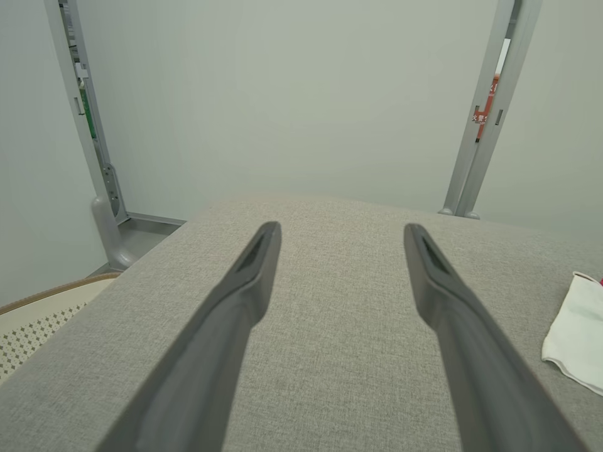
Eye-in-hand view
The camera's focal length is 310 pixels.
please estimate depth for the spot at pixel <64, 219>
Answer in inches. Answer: 26.1 in from the camera.
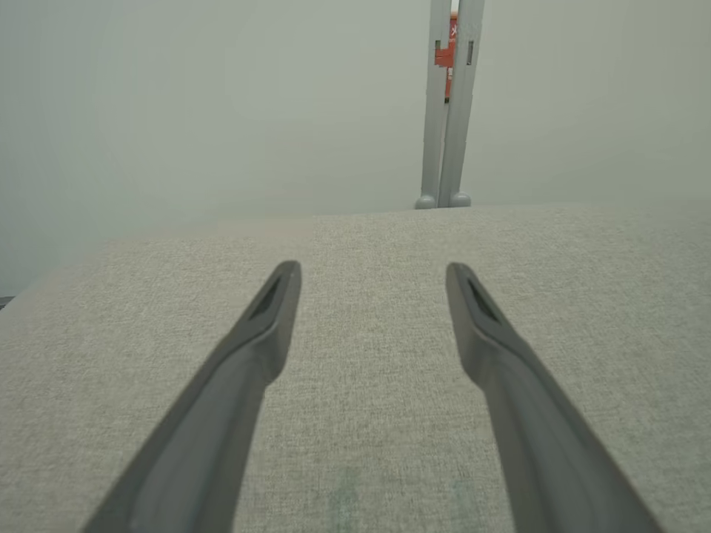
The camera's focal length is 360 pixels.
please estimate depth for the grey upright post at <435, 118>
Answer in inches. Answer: 24.0 in from the camera.
